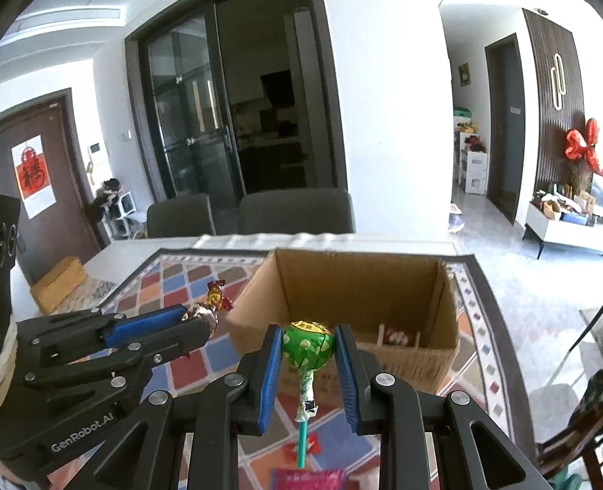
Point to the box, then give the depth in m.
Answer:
(448, 305), 0.225 m

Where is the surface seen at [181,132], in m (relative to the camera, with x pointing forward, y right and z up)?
(1.614, -0.889, 0.852)

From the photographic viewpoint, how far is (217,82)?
52.90 inches

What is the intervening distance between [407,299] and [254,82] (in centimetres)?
357.8

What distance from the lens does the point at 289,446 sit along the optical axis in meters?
0.236

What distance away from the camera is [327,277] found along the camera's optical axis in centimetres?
34.9

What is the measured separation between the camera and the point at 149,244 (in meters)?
0.881

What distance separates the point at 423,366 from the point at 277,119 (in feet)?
11.951

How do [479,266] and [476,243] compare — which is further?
[476,243]

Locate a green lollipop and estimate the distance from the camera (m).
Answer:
[308, 344], 0.100 m

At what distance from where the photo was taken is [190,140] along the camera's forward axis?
63.78 inches

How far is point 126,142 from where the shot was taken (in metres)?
1.623

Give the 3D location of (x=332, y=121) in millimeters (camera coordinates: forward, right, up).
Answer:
(1218, 158, 653)

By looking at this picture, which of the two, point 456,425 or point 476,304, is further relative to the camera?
point 476,304

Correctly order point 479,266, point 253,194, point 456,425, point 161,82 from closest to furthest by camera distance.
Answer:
1. point 456,425
2. point 479,266
3. point 253,194
4. point 161,82

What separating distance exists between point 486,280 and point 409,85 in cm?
106.7

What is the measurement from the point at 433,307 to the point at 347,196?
47.4cm

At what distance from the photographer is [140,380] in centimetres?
7.3

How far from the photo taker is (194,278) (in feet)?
2.005
